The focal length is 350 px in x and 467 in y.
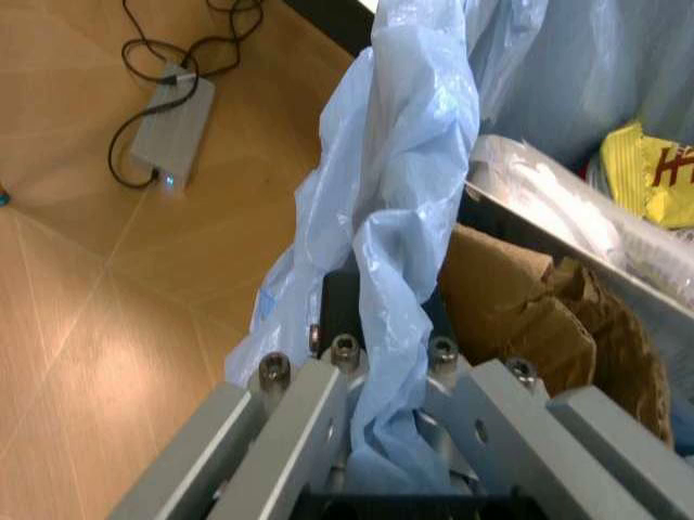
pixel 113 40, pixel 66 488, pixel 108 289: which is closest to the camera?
pixel 66 488

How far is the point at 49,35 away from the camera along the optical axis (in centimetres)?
91.3

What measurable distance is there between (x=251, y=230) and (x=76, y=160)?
1.417 feet

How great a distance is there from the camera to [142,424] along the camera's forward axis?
2.504ft

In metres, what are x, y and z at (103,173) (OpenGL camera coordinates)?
(-0.602, 0.164, -0.874)

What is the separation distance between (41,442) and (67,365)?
0.374ft

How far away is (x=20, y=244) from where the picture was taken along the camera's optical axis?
0.768 metres

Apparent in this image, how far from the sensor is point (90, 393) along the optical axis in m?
0.743

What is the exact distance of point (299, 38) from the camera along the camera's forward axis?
126.5 cm

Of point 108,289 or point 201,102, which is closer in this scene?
point 108,289

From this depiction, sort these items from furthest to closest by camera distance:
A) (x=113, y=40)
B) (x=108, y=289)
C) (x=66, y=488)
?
(x=113, y=40)
(x=108, y=289)
(x=66, y=488)

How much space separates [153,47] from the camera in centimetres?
102.2

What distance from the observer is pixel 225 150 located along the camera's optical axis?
1025 millimetres

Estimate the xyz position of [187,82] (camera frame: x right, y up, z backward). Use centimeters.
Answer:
(-44.5, 37.7, -98.9)

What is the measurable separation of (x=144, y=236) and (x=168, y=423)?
1.131ft

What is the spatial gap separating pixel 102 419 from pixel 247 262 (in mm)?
414

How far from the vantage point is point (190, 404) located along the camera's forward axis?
80.7 centimetres

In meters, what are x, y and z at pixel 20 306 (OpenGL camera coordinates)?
(-0.684, -0.070, -0.738)

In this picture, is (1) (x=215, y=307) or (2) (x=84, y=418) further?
(1) (x=215, y=307)

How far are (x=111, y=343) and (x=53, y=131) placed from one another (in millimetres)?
426

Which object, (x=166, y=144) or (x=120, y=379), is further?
(x=166, y=144)

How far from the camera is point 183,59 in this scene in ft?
3.433

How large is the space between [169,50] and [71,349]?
0.678 metres
